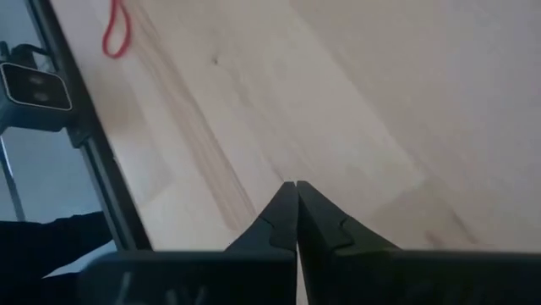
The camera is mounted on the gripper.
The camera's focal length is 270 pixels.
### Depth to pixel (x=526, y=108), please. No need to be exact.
Depth: 13cm.

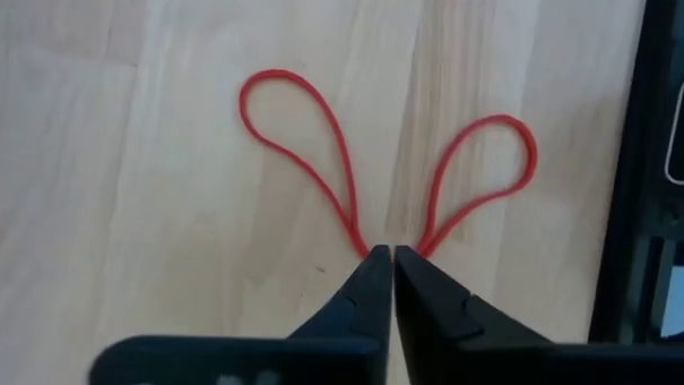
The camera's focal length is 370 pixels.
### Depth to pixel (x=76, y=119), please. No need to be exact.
Depth: 12cm.

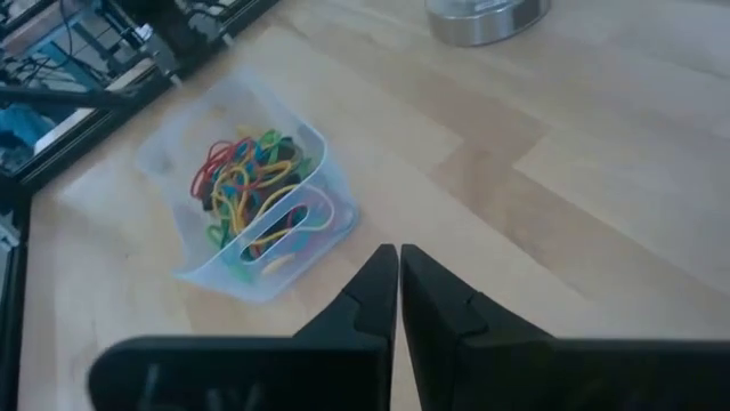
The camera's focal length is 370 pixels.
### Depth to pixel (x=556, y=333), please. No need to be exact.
Depth: 21cm.

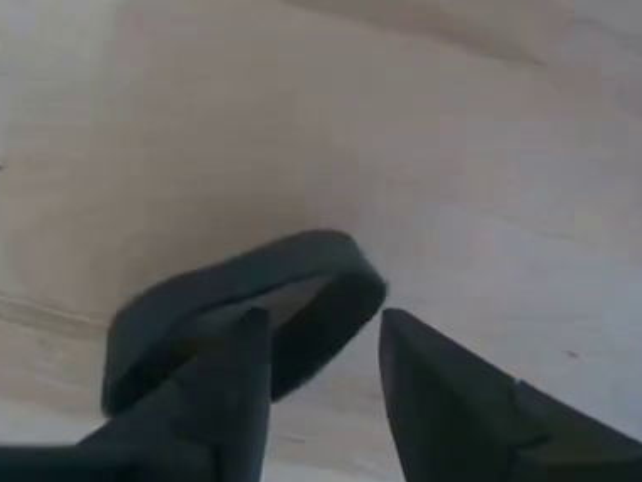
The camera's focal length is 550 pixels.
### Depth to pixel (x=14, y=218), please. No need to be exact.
Depth: 11cm.

